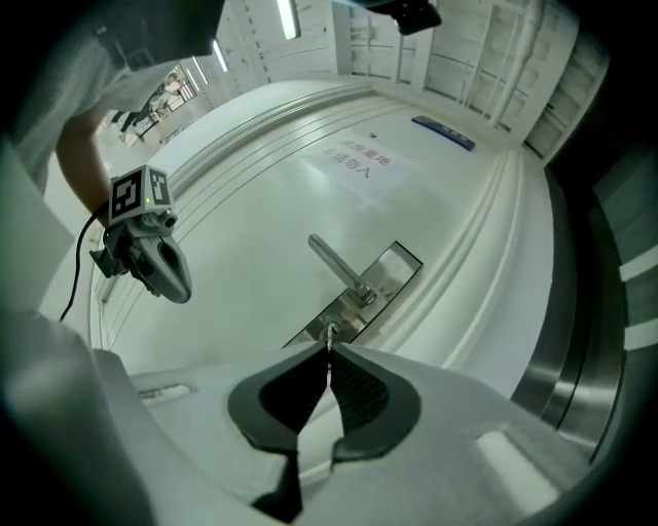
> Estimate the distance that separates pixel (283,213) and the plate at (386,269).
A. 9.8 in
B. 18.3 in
A.
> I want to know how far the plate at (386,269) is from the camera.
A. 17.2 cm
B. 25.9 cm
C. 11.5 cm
B.
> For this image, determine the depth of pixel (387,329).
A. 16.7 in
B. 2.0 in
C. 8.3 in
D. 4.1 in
C.
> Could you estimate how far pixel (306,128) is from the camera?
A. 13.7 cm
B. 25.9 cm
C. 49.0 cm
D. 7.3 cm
C.
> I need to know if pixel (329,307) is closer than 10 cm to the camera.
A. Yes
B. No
B.
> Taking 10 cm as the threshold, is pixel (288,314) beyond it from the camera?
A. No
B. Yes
B.
